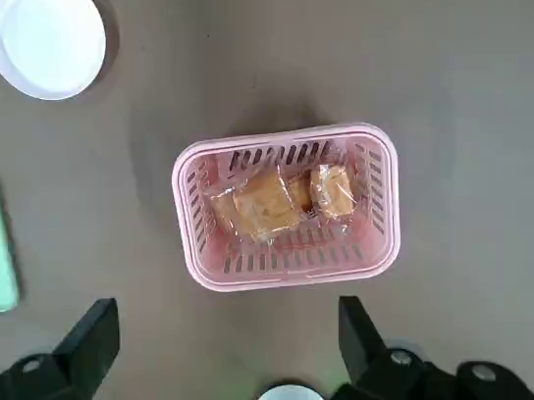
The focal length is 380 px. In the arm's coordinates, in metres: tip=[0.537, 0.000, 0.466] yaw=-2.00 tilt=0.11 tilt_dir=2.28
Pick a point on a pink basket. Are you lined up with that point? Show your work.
Pink basket: at (285, 207)
Where the gripper would land: (260, 140)
Offset right in the picture ≈ 0.035 m
Offset up in the picture ≈ -0.071 m
Picture right, in the arm's axes = (cos(yaw), sin(yaw)) = (cos(-2.00), sin(-2.00)) = (-0.416, -0.909)
Picture up, in the arm's axes = (-sin(yaw), cos(yaw)) = (0.909, -0.416)
Move = offset right × picture right + offset up × picture up = 0.035 × (-0.416, -0.909) + (-0.071) × (0.909, -0.416) = (-0.079, -0.002) m
Goal = tip + move = (0.537, 0.000) + (-0.079, -0.002) = (0.458, -0.002) m
Length of the move = √((-0.079)² + (-0.002)²) = 0.079 m
Lined up (within 0.02 m)? 0.079 ≥ 0.02, so no
